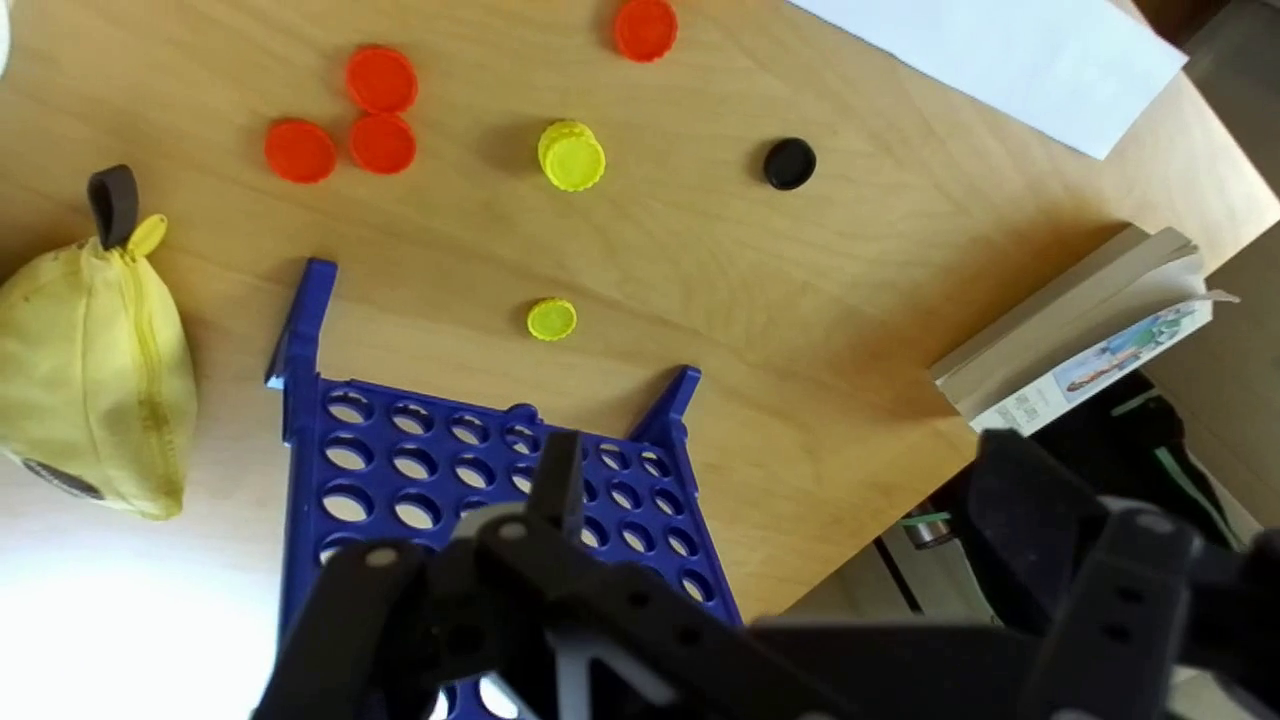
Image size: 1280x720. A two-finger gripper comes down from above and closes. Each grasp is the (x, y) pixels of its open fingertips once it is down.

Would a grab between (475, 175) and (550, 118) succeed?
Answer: No

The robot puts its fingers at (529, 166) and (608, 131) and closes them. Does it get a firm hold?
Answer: Yes

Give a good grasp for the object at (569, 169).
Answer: [[522, 168], [616, 134]]

